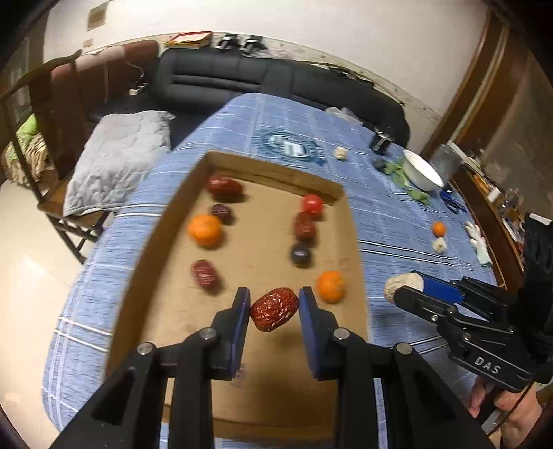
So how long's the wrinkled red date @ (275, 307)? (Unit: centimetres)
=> 2.7 centimetres
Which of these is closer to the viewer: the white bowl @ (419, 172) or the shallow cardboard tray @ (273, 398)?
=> the shallow cardboard tray
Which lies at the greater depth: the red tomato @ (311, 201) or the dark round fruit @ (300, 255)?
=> the red tomato
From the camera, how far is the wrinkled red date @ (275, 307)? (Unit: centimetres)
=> 10.6 centimetres
